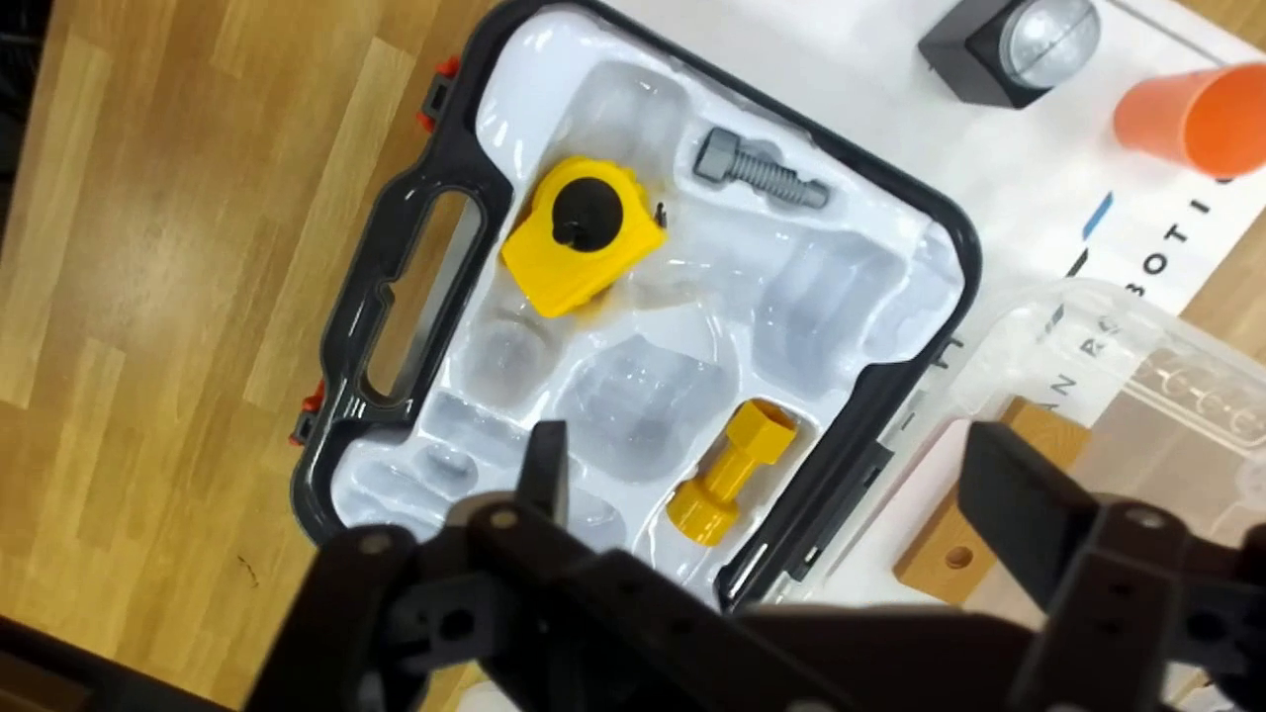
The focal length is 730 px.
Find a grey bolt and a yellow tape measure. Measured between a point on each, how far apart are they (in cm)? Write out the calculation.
Grey bolt: pixel (757, 170), depth ≈ 27.2 cm
Yellow tape measure: pixel (538, 251), depth ≈ 29.8 cm
Difference in the image plane ≈ 8.9 cm
Depth difference = 29.8 - 27.2 = 2.6 cm
Total distance = √(difference in the image plane² + depth difference²) = √(8.9² + 2.6²) = 9.3 cm
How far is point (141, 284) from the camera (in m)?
0.47
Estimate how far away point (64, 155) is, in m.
0.45
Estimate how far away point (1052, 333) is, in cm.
33.6
